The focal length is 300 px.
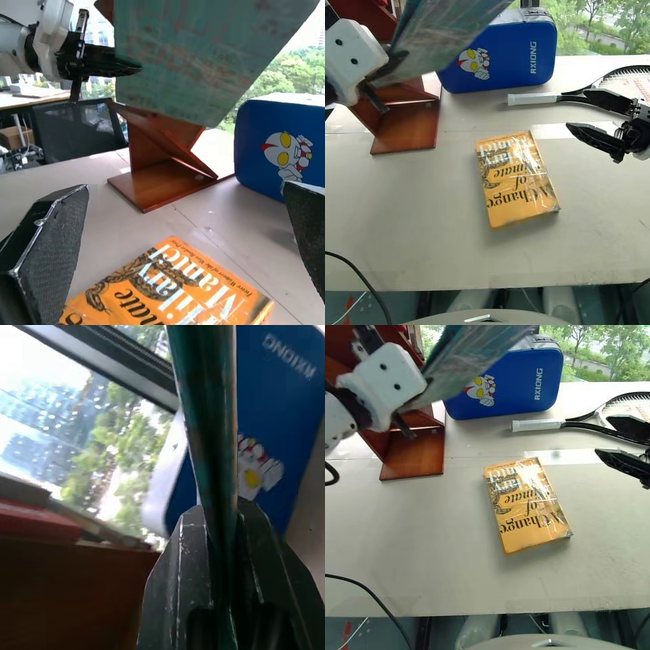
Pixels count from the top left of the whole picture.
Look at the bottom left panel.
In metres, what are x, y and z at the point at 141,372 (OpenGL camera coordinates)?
(-0.071, 0.399, -1.047)

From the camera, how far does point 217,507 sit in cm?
6.4

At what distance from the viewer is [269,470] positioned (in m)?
0.38

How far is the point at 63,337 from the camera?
1.01 meters

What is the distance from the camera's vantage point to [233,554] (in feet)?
0.23

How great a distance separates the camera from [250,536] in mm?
67

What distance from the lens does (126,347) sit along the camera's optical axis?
3.359ft

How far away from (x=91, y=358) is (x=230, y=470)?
1.10 meters

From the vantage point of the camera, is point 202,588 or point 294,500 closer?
point 202,588

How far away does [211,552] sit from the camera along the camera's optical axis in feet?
0.22

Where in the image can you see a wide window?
(63,413)

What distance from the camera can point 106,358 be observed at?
103.5cm

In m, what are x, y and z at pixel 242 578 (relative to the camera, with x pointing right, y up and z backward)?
(0.018, -0.020, -0.064)

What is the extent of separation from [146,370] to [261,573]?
1.07 m

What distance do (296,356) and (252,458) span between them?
0.550 ft

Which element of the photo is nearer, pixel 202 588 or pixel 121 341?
pixel 202 588
